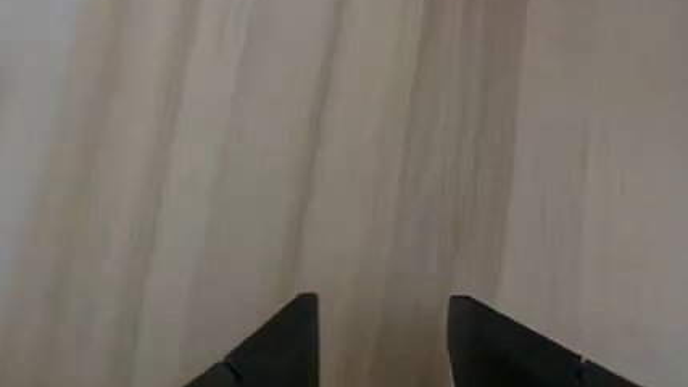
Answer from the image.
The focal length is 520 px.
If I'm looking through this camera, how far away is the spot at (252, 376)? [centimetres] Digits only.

6.9

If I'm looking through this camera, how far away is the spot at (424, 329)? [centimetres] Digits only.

12.1

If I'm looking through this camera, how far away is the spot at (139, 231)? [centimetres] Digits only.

12.7

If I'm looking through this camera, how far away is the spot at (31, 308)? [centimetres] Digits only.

12.2

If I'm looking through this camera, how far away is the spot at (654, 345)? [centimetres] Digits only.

12.1

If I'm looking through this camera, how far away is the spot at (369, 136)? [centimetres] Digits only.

13.4

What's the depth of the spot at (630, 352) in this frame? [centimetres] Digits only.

12.0

